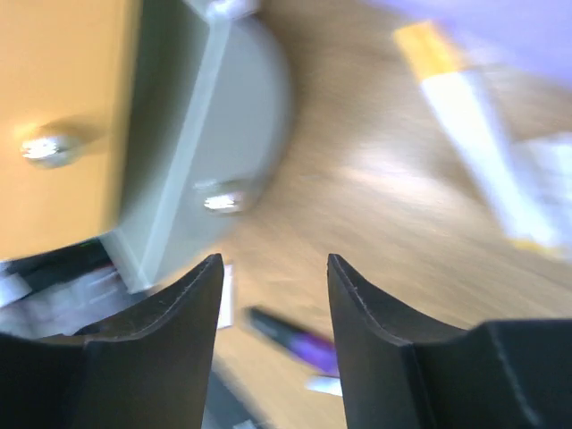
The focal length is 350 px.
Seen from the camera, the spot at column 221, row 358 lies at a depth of 422 millimeters.
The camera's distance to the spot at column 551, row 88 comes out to 142 millimeters.
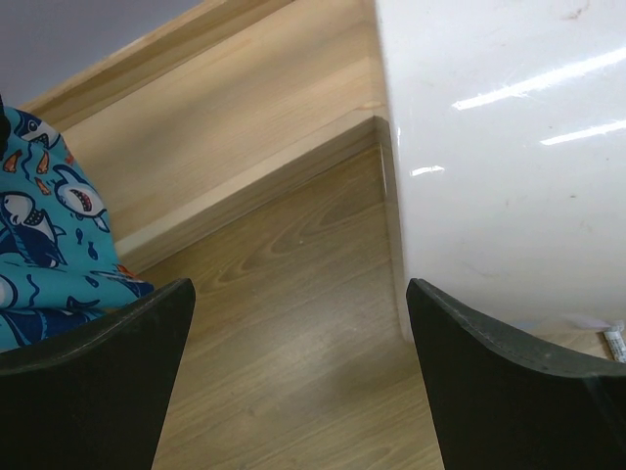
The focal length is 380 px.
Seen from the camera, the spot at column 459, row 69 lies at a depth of 140 millimeters.
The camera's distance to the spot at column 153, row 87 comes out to 473 millimeters.
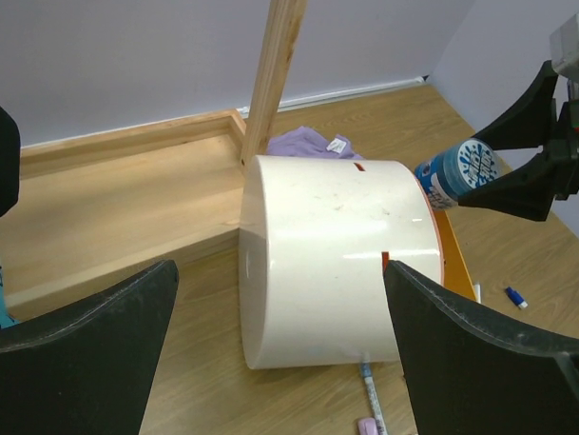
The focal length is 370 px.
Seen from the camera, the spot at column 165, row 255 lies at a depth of 501 millimeters.
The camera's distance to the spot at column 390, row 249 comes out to 339 millimeters.
